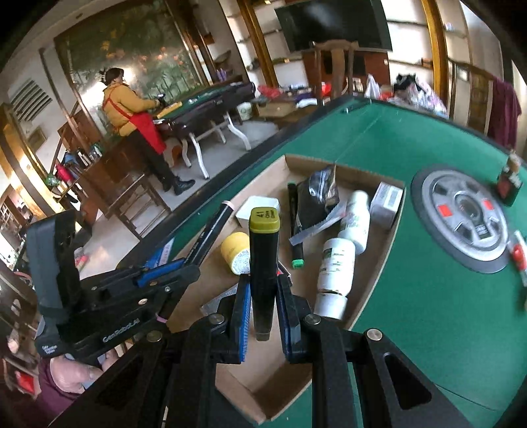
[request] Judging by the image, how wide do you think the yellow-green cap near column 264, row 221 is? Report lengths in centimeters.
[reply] Around 1.4 centimeters across.
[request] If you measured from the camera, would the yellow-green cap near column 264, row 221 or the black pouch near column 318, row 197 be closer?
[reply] The closer one is the yellow-green cap.
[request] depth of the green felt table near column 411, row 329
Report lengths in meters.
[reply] 0.131 meters or so.
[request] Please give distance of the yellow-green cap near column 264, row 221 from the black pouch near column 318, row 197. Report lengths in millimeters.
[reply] It comes to 141 millimeters.
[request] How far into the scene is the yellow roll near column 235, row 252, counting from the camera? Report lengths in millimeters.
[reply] Roughly 198 millimeters.
